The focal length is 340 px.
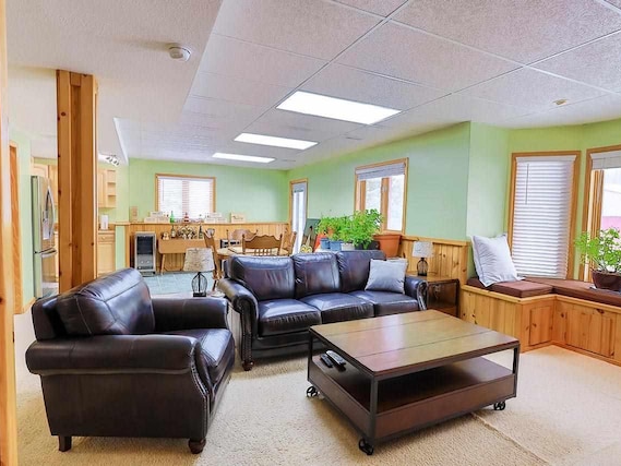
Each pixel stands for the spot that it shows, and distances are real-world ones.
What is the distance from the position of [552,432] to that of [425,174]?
121 inches

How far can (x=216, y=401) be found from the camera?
1987 mm

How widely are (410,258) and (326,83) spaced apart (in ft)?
8.97

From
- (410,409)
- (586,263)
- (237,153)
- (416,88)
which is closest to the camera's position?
(410,409)

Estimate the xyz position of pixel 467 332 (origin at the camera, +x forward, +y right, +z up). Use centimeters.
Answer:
(247, 112, -71)

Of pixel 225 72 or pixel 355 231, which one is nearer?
pixel 225 72

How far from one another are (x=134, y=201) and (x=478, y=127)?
6511 millimetres

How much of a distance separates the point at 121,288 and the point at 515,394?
8.73ft

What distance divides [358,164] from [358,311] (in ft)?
10.4

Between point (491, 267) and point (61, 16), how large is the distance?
4056 millimetres

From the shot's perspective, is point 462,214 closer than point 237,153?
Yes

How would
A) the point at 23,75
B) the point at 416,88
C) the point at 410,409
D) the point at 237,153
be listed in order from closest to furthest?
1. the point at 410,409
2. the point at 23,75
3. the point at 416,88
4. the point at 237,153

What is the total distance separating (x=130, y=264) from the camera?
6.77 metres

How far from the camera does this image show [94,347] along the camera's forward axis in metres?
1.67

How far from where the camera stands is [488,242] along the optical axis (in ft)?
12.5

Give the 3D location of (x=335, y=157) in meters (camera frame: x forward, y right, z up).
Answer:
(6.35, 0.46, 1.39)

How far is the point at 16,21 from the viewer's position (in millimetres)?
1668

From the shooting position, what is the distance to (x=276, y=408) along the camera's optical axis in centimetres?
227

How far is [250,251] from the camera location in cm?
587

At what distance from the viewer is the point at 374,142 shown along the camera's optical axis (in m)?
5.05

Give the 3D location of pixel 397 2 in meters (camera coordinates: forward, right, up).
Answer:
(1.74, 0.44, 1.16)

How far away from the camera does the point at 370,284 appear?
3.80m

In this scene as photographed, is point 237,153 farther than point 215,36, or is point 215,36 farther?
point 237,153
